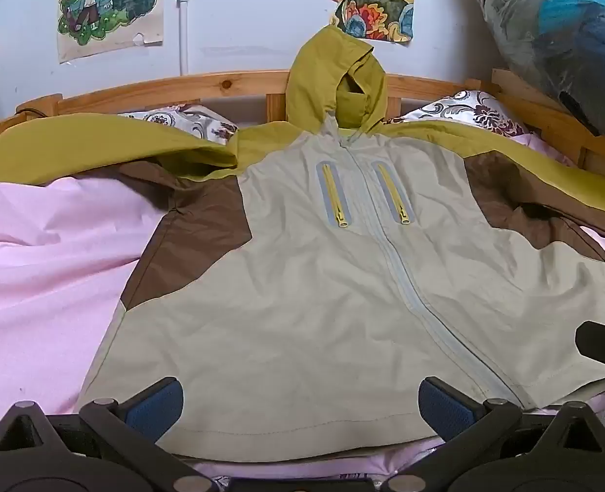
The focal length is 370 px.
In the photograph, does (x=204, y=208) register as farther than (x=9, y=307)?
Yes

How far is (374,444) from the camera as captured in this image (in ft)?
0.601

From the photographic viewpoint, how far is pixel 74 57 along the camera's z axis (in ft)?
2.106

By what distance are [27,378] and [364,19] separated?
2.971 ft

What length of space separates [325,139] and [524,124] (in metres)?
0.450

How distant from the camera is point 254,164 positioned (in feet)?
1.957

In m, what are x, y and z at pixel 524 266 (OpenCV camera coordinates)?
(0.274, 0.017, 0.393)

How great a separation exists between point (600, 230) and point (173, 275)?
1.855ft

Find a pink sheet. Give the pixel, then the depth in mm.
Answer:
(4,268), 255 mm

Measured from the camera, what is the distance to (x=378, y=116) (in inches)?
27.64

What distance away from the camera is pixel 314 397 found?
220 millimetres

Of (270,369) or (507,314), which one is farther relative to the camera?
(507,314)

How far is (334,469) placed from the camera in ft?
0.574

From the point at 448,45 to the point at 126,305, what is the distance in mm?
933

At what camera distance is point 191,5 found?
2.164 feet

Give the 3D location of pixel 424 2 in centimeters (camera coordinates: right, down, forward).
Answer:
(29.8, -62.2, 73.2)

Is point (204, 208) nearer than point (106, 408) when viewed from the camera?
No

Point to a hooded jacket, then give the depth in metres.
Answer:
(321, 288), 0.349 metres

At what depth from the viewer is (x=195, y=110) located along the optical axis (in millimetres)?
704
